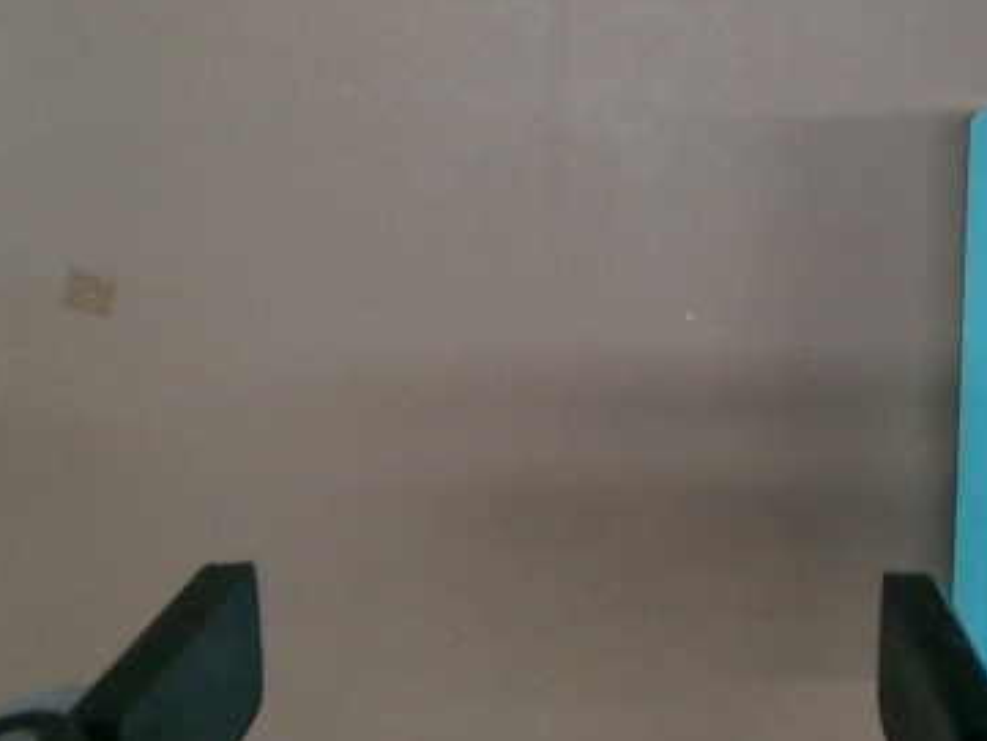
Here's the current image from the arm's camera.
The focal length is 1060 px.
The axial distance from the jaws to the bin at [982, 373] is sixteen inches.
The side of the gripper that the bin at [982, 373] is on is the right.
